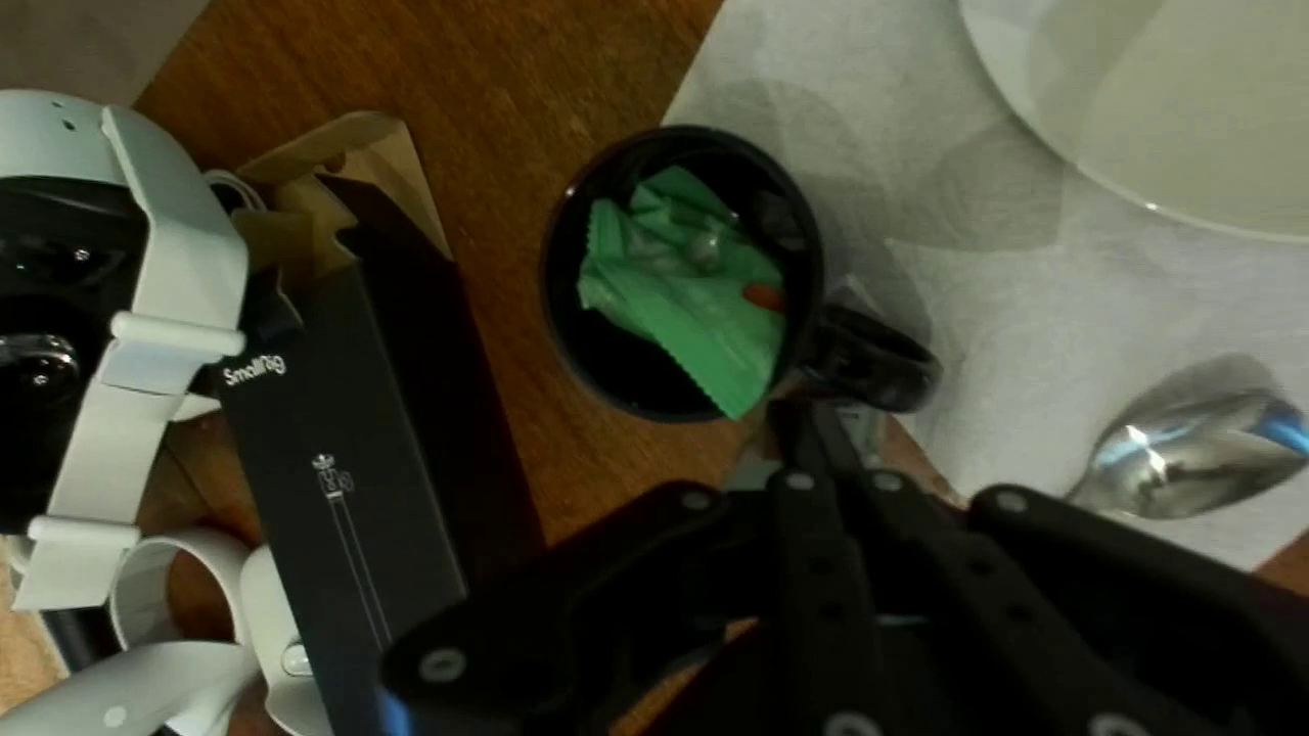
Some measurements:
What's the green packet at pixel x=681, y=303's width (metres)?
about 0.072 m
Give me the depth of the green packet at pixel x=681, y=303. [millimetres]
about 214 mm
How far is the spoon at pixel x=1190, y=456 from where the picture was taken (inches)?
about 9.4 in
